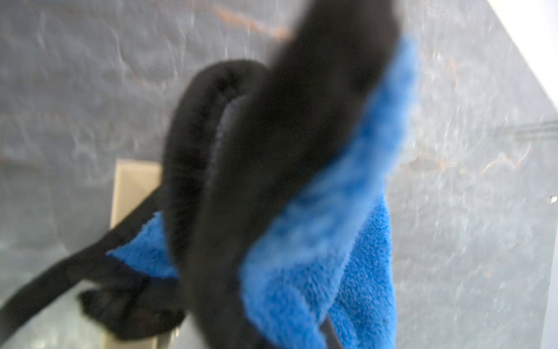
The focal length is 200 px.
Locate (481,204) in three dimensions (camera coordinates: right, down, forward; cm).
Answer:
(25.5, 3.9, 24.7)

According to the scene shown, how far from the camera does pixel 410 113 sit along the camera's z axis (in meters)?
0.176

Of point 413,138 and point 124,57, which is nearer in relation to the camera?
point 124,57

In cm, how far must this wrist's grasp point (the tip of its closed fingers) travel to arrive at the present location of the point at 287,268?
2.9

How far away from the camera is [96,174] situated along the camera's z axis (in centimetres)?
8.5

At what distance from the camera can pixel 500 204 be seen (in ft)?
0.899

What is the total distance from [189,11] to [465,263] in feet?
1.144

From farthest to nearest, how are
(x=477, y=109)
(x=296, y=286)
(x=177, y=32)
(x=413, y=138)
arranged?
1. (x=477, y=109)
2. (x=413, y=138)
3. (x=177, y=32)
4. (x=296, y=286)

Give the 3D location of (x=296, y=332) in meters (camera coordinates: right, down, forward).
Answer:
(0.005, 0.047, 0.061)

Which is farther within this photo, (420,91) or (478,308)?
(478,308)

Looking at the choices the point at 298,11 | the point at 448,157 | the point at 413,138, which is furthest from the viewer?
the point at 448,157

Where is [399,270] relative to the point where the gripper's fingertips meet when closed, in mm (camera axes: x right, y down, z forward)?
(109, 33, 83)

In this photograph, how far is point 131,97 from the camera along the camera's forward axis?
0.089m

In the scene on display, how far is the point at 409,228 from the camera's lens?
0.597 ft

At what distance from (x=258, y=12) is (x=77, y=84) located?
3.71 inches

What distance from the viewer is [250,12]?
0.362 ft

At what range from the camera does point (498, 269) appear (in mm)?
279

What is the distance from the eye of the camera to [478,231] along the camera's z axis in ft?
0.808

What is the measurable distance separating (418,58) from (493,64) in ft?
0.539

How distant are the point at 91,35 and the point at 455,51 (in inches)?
11.85

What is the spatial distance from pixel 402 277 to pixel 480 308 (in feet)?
0.618

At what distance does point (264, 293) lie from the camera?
66 mm

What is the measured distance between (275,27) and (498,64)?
1.065ft

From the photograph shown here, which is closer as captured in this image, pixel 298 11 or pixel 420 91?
pixel 298 11

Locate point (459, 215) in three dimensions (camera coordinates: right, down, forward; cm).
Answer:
(20.5, 4.7, 22.3)

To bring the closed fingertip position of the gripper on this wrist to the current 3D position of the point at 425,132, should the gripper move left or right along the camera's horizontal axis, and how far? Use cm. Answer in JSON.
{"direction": "right", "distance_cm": 14.1}

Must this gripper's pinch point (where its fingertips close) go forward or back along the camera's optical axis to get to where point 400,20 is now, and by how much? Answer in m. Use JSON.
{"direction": "forward", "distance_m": 0.070}
